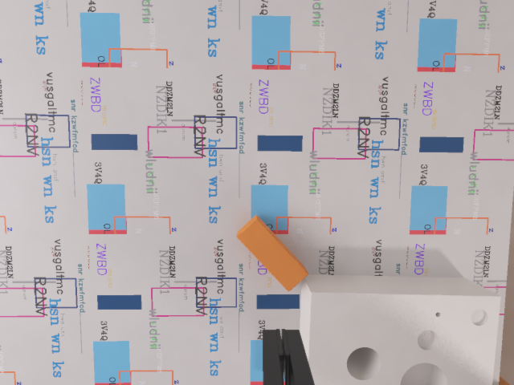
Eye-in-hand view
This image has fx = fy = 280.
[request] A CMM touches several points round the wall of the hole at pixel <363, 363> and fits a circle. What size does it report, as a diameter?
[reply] approx. 3.8 cm
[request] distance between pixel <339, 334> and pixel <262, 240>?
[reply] approx. 13.1 cm
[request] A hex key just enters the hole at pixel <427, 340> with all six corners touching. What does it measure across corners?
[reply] approx. 2.3 cm
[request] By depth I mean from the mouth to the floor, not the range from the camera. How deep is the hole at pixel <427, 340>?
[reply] approx. 0.6 cm
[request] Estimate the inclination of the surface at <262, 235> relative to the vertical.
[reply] approx. 90 degrees
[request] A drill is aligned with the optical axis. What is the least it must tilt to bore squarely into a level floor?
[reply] approx. 4 degrees
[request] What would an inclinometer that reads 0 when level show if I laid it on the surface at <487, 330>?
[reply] approx. 0 degrees
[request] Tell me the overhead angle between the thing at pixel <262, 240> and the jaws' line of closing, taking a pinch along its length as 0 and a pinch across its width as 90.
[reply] approx. 48 degrees
